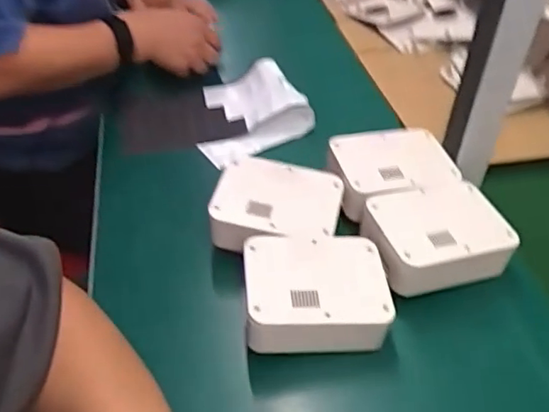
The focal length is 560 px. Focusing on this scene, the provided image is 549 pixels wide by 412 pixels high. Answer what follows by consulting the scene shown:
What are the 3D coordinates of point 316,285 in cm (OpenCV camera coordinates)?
(3.7, 7.0, 49.5)

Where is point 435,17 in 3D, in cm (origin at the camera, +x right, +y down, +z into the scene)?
(26.6, -31.1, 92.8)

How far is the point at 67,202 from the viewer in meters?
0.931

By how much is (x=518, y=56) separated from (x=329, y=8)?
52.3 centimetres

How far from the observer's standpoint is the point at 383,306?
485 millimetres

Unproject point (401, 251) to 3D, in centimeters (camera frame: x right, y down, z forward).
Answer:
(11.5, 4.2, 51.1)

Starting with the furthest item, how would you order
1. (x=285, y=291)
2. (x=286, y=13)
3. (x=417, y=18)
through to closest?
(x=286, y=13) > (x=417, y=18) > (x=285, y=291)

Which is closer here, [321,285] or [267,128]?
[321,285]

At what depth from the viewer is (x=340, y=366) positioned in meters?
0.511

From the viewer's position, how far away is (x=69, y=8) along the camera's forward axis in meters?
0.705

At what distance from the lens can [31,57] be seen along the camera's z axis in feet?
2.192

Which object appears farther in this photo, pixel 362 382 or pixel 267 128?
pixel 267 128

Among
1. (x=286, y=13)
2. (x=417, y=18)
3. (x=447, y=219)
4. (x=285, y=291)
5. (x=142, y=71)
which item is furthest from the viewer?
(x=286, y=13)

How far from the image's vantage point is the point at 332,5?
39.38 inches

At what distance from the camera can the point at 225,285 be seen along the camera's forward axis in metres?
0.581

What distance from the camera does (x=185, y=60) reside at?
2.570 ft

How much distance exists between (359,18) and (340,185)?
0.465 m

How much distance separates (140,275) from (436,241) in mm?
401

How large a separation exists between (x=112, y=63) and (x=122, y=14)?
6.5 centimetres

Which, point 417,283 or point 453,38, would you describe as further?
point 453,38

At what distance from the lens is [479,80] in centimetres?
56.1

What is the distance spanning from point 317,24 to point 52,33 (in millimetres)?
491

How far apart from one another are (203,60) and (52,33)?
20.7 cm
